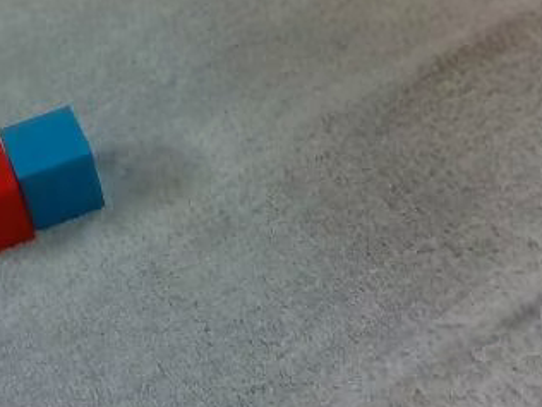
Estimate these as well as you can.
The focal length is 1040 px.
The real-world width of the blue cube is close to 0.038 m.
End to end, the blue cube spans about 0.054 m.
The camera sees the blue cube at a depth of 0.523 m.
